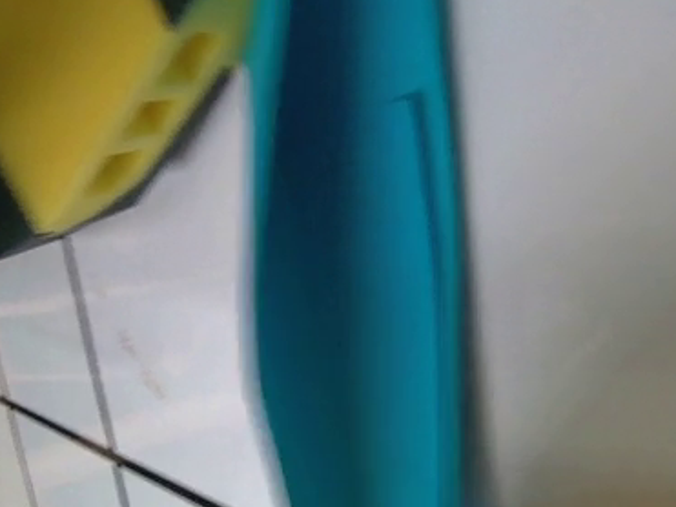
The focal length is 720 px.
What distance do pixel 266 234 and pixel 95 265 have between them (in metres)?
0.09

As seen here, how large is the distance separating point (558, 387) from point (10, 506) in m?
0.31

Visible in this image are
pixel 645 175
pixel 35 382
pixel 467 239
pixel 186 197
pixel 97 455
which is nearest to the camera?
pixel 645 175

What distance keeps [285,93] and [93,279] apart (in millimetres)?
108

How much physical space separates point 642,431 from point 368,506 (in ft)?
0.17

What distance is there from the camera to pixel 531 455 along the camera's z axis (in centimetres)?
8.9

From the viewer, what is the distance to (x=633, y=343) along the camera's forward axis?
0.244ft

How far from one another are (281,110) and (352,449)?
52 mm

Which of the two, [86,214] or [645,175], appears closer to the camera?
[645,175]

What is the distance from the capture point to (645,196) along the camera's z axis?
2.79 inches

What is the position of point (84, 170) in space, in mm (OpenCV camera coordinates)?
(-36, -12, 110)

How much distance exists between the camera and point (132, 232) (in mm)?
168

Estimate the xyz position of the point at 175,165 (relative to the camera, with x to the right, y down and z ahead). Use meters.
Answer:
(-0.031, -0.017, 0.146)

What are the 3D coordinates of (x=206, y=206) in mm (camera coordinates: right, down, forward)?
(-24, -8, 140)

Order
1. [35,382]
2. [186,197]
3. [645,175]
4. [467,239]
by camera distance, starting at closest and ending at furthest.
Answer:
[645,175] → [467,239] → [186,197] → [35,382]

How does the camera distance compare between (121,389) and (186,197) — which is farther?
(121,389)

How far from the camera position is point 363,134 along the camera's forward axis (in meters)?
0.10

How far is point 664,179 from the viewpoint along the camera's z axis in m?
0.07

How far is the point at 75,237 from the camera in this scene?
195mm

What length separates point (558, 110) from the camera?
0.254ft

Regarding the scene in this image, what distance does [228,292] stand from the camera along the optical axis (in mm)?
140

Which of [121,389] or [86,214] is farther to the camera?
[121,389]

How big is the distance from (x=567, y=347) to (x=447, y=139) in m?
0.03
